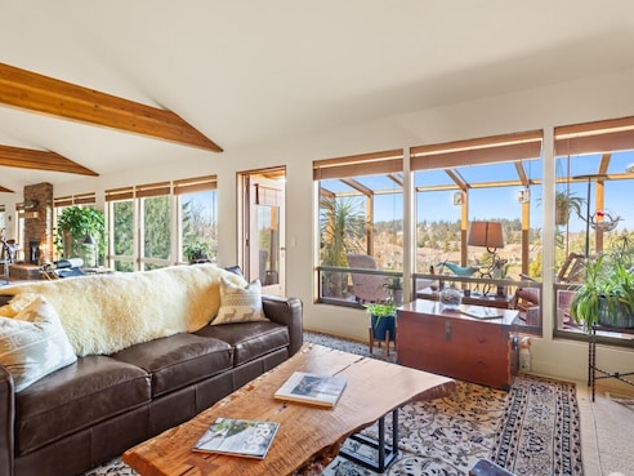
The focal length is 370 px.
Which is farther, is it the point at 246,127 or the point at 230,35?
the point at 246,127

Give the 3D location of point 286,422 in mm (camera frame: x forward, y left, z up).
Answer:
(1463, 120, -723)

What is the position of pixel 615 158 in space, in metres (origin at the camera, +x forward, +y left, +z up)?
(2.86, -2.31, 0.62)

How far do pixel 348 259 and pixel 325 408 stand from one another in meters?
2.70

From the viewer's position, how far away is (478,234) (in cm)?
327

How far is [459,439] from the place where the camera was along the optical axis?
211 centimetres

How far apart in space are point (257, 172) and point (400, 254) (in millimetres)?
2264

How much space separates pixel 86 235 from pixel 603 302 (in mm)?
7209

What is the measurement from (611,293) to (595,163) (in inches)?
43.2

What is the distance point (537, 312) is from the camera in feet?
10.3

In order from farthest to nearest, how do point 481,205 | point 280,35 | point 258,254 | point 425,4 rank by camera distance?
point 258,254 → point 481,205 → point 280,35 → point 425,4

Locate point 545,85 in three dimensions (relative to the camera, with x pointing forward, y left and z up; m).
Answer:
(2.94, -1.83, 1.22)

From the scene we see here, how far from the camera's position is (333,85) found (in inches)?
133

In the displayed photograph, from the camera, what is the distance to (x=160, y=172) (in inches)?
241

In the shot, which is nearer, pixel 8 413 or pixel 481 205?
pixel 8 413

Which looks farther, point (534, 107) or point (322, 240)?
point (322, 240)

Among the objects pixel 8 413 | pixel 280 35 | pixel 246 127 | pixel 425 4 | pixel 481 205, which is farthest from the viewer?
pixel 246 127

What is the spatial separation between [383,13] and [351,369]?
2324mm

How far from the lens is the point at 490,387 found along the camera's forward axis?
2.75m

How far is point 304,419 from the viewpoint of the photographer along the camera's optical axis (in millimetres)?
1491

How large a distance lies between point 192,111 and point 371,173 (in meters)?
2.33

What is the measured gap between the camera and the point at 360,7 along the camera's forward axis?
248 cm

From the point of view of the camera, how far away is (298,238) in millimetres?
4471
